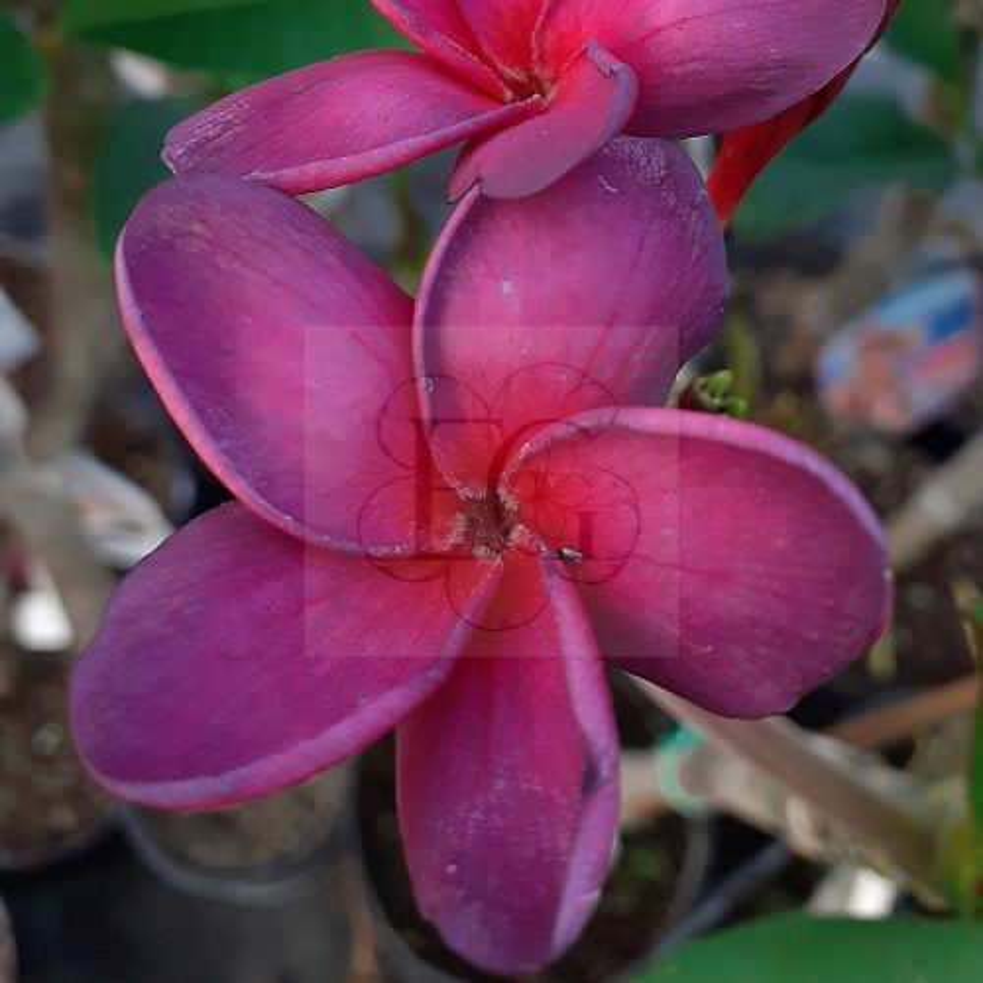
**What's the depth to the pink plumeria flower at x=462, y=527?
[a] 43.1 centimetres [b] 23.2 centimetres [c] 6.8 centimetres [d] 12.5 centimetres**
b

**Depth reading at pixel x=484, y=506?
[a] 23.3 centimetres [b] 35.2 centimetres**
a

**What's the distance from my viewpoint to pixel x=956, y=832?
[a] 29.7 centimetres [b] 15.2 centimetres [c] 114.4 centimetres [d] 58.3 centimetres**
a

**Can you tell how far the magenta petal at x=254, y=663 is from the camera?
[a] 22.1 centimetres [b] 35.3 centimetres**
a

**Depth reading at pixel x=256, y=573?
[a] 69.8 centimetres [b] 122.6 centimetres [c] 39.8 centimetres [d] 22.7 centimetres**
d

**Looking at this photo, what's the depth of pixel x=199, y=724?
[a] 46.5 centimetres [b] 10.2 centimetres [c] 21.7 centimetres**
c

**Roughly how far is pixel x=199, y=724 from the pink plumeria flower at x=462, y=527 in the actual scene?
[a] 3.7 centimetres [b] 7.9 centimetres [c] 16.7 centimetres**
a

